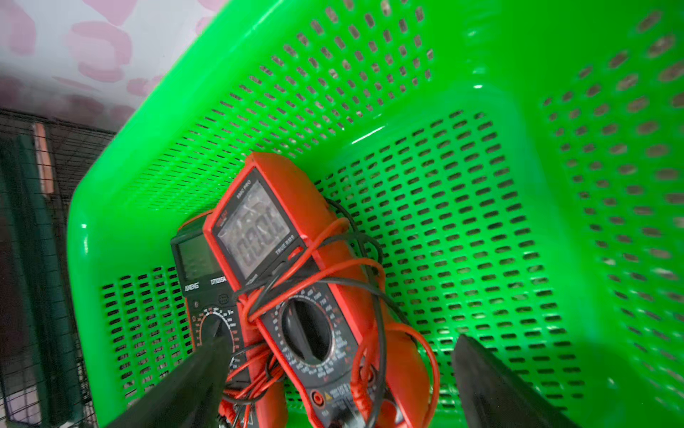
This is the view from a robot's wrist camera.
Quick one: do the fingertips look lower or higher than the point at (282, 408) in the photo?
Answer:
higher
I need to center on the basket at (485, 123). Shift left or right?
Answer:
right
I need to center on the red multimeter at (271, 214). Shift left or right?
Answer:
left
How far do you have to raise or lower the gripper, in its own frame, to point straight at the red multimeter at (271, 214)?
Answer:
2.2 cm up
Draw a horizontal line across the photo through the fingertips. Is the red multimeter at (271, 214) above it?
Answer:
yes
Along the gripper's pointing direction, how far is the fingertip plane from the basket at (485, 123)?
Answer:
8.4 cm
